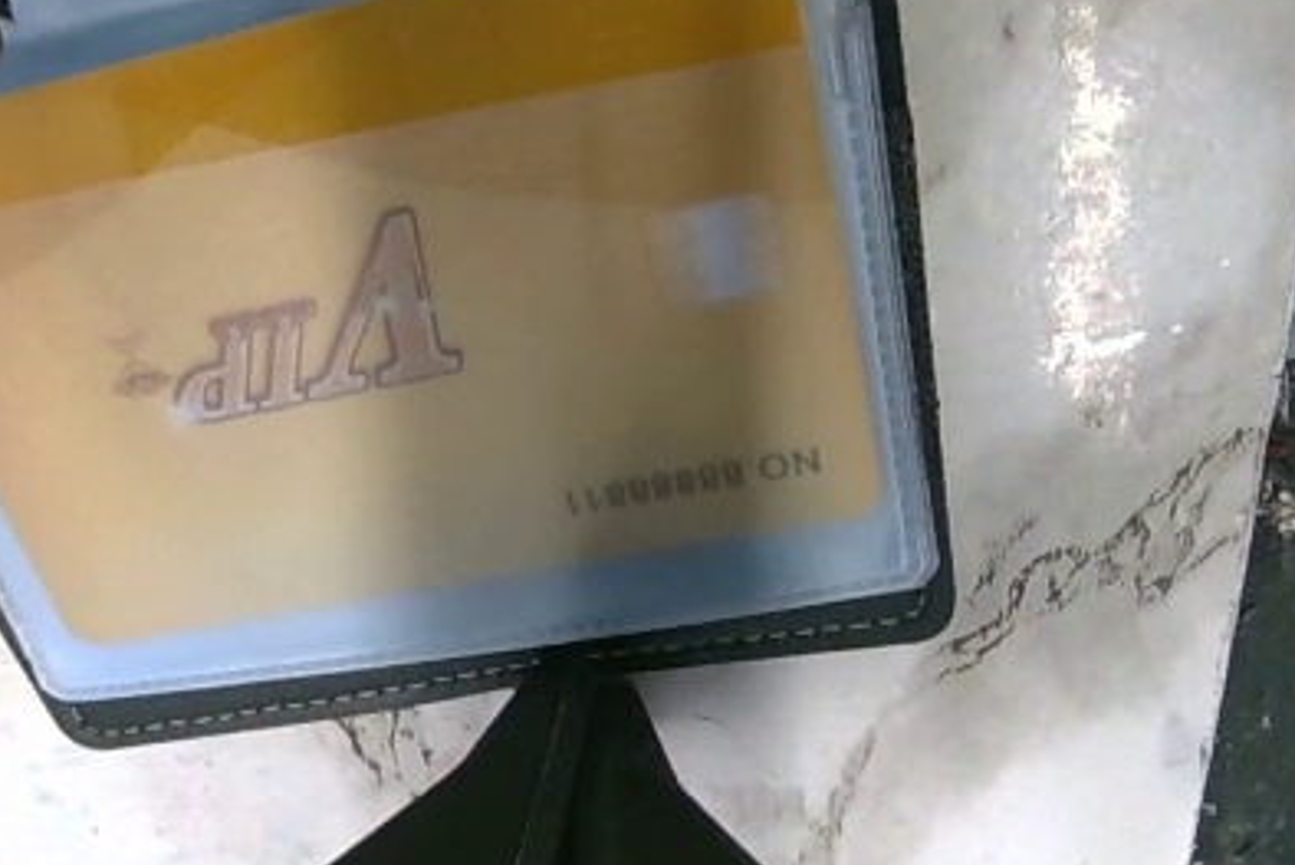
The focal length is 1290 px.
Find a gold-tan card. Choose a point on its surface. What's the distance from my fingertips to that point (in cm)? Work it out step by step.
Where the fingertips would meet: at (578, 711), depth ≈ 14.9 cm
Gold-tan card: at (445, 284), depth ≈ 11.4 cm
Ahead = object depth - fingertip depth = 11.4 - 14.9 = -3.5 cm
Right of the fingertips ≈ -1.0 cm
Down from the fingertips ≈ -4.2 cm
Straight-line distance = sqrt(ahead^2 + right^2 + down^2) = sqrt((-3.5)^2 + (-1.0)^2 + (-4.2)^2) = 5.6 cm
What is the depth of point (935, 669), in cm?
14.6
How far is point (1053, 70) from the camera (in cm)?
11.0
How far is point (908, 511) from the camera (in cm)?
12.7
